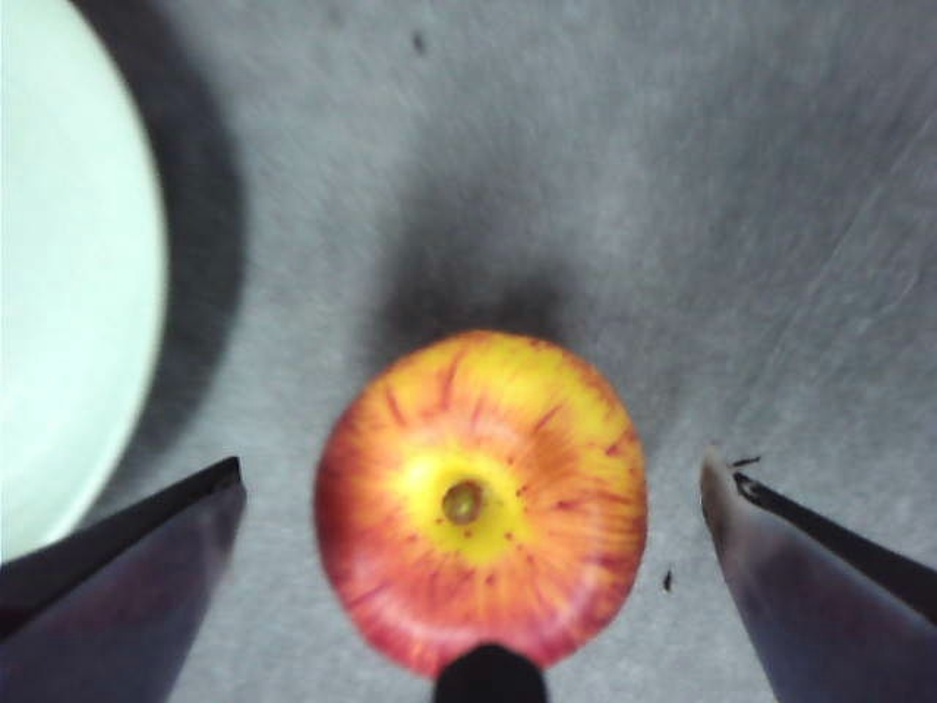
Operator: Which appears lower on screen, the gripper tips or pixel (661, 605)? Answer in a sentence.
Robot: In the frame, pixel (661, 605) appears lower than the gripper tips.
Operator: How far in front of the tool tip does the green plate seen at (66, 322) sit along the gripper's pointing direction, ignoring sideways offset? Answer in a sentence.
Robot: The forward offset of the green plate from the gripper's fingertips along the approach axis is 56 mm.
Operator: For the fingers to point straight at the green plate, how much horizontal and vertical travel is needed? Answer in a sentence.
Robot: To point right at the green plate, I need to shift 112 mm left and 14 mm up.
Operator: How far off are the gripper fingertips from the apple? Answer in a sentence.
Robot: The Euclidean distance from the gripper fingertips to the apple is 10 mm.
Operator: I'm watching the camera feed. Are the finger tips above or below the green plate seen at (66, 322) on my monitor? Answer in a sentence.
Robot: The finger tips appear below the green plate seen at (66, 322) in the camera image.
